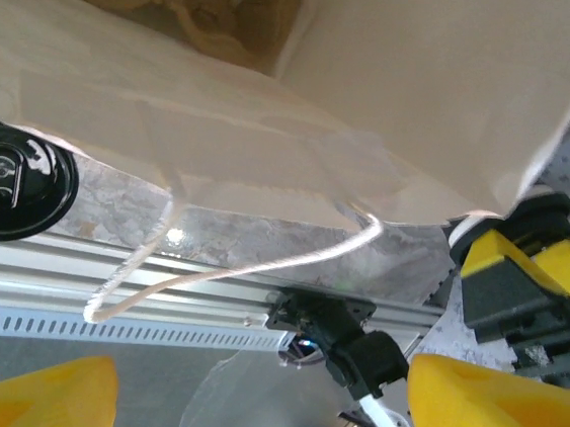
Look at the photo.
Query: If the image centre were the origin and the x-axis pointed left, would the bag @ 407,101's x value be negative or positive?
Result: negative
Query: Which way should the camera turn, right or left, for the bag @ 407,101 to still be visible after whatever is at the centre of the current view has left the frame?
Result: right
